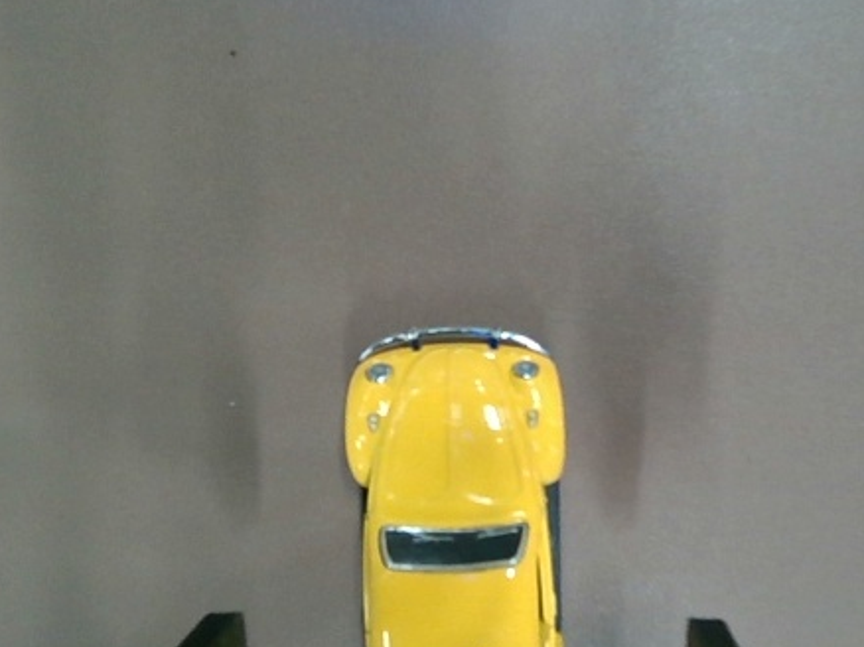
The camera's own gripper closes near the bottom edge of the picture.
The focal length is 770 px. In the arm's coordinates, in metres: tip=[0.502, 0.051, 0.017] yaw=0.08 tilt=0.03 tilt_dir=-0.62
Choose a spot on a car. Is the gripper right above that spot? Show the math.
Car: pixel (456, 555)
Where the gripper would land: (473, 635)
Error right in the image ≈ -0.002 m
Error up in the image ≈ 0.022 m
Image right, in the arm's axes = (cos(yaw), sin(yaw)) = (cos(0.08), sin(0.08)) = (0.997, 0.080)
Image up, in the arm's axes = (-sin(yaw), cos(yaw)) = (-0.080, 0.997)
Move = error right · image right + error up · image up = -0.002 · (0.997, 0.080) + 0.022 · (-0.080, 0.997) = (-0.004, 0.022) m
New position = tip + move = (0.502, 0.051) + (-0.004, 0.022) = (0.498, 0.073) m
Distance to move = √((-0.004)² + 0.022²) = 0.022 m
Lined up (within 0.02 m)? 0.022 ≥ 0.02, so no
